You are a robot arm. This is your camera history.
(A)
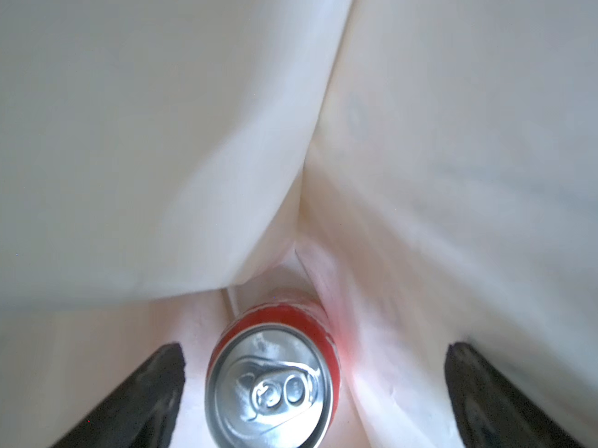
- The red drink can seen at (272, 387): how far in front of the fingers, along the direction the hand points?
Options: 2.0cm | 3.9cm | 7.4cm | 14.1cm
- 2.0cm
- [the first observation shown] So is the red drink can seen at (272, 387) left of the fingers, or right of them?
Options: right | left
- left
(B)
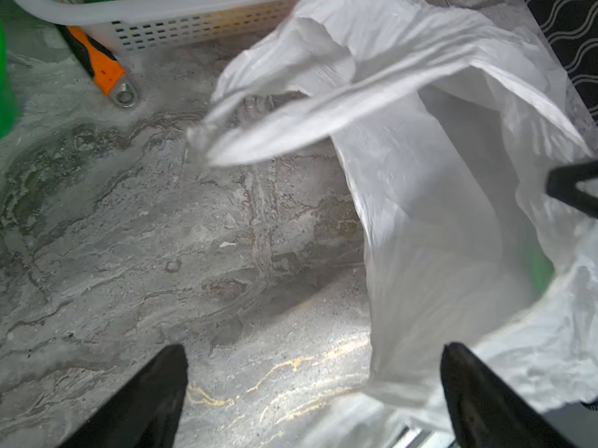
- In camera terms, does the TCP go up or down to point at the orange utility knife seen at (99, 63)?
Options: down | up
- up
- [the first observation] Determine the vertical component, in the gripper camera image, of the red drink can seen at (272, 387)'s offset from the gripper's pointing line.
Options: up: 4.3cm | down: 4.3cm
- down: 4.3cm
